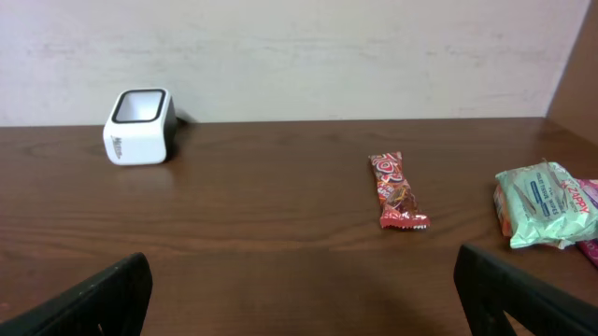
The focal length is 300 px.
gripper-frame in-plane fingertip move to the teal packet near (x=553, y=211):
right by 10.0 in, then down by 3.7 in
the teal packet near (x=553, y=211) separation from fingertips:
12.8 in
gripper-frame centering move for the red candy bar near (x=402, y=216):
right by 4.6 in, then down by 4.7 in
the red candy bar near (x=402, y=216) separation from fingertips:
10.7 in
